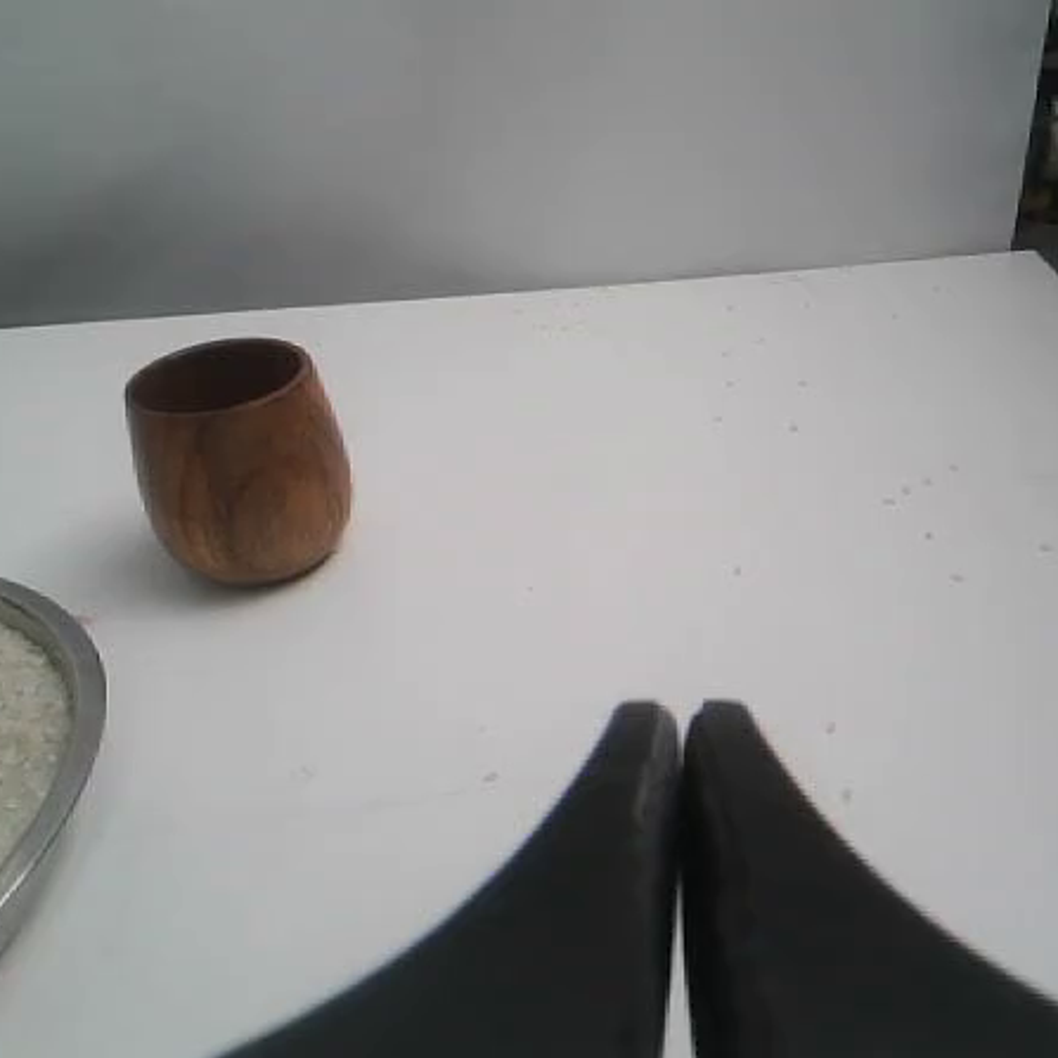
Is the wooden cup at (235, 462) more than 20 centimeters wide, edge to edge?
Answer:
Nope
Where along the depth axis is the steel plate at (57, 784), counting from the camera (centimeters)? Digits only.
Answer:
32.5
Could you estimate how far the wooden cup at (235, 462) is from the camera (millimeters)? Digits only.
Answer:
411
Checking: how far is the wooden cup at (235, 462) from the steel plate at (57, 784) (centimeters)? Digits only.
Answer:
12.8
